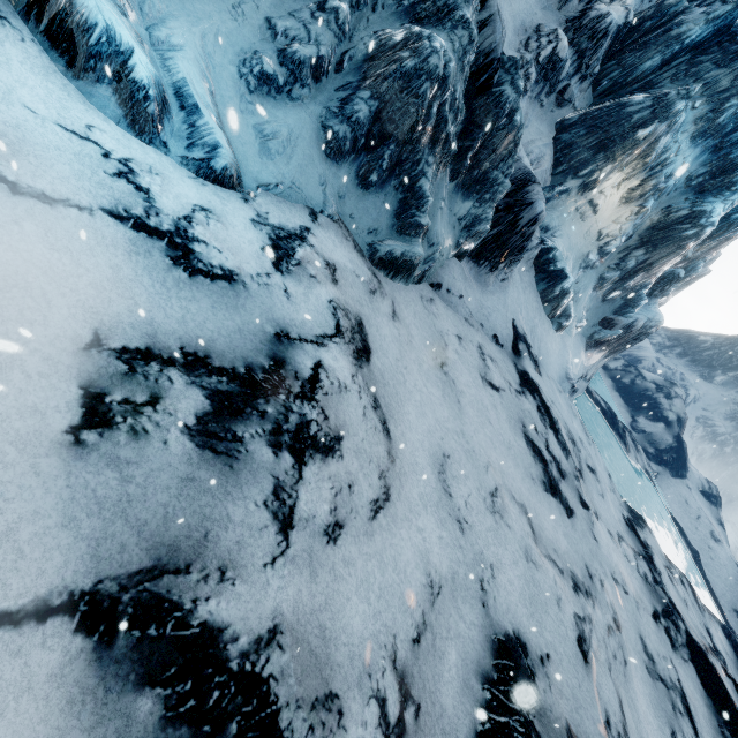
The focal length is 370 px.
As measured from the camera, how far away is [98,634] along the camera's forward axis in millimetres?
2418

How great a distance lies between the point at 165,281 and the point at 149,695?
356 cm

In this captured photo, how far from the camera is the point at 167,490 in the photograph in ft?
9.93

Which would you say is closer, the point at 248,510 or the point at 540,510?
the point at 248,510

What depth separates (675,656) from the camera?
10891mm

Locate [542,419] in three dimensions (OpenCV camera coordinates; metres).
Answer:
(5.42, 1.57, 11.52)

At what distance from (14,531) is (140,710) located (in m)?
1.42

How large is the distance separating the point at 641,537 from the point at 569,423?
17.4 ft

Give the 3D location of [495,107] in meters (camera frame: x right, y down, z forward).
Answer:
(3.11, -6.44, 9.10)

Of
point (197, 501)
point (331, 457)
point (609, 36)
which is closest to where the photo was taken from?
point (197, 501)

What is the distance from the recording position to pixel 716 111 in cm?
1695

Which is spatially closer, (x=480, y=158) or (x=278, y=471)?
(x=278, y=471)

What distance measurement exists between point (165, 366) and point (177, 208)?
7.13 ft

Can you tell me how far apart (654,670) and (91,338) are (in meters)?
14.3

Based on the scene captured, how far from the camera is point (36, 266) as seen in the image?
10.6ft

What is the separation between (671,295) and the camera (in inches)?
1303

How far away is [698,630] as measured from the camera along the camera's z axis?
13320 millimetres

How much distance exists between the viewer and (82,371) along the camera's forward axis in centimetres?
307

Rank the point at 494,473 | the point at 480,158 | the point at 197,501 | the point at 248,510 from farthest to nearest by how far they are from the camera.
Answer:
1. the point at 480,158
2. the point at 494,473
3. the point at 248,510
4. the point at 197,501

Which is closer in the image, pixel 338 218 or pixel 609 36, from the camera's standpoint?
pixel 338 218

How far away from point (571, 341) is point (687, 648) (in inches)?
520

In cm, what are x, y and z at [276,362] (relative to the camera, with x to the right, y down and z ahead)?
(-110, -8, 439)

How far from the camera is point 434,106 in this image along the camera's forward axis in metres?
7.59
